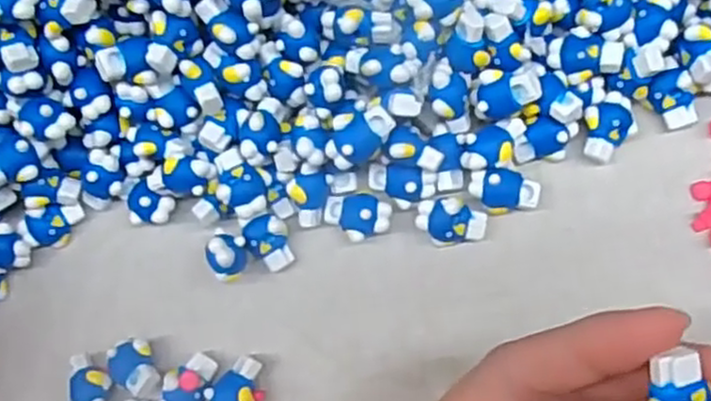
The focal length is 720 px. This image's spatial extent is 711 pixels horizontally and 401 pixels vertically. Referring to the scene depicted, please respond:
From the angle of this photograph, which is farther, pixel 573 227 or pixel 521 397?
pixel 573 227

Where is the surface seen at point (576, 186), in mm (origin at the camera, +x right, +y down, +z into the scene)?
(71, -4, 232)

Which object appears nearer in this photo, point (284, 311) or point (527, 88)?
point (527, 88)

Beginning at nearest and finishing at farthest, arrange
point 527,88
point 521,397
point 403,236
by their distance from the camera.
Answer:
point 521,397 → point 527,88 → point 403,236

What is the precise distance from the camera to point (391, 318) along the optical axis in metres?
0.232

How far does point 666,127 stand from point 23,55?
204 mm

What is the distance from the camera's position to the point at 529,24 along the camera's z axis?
22.4 centimetres

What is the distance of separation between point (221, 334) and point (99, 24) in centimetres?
10.8

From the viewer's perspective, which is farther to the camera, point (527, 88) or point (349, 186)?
point (349, 186)

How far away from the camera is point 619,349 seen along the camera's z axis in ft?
0.498

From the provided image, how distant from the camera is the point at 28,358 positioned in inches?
9.85

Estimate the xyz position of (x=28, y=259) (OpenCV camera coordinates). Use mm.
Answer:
(-113, 20, 248)

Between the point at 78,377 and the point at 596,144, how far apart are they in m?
0.183

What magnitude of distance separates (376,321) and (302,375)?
3.0cm

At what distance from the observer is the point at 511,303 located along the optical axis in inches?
9.06

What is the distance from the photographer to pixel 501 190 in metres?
0.228

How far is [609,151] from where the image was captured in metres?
0.228

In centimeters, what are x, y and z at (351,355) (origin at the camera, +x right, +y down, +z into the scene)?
(-0.1, 5.0, 23.2)

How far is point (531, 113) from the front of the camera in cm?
22.6

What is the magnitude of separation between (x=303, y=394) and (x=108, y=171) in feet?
0.323

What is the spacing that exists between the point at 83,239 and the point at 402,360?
12.0 cm

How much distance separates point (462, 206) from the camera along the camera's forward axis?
0.228m

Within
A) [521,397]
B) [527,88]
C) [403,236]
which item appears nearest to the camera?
[521,397]
